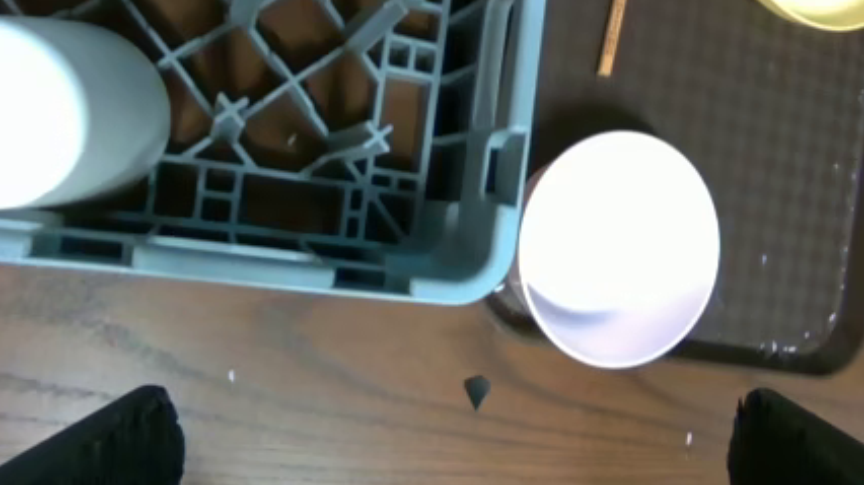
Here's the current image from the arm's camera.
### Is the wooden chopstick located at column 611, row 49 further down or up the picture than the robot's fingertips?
Up.

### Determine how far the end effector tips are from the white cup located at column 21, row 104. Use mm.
169 millimetres.

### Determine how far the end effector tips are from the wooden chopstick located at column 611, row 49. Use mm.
324 millimetres.

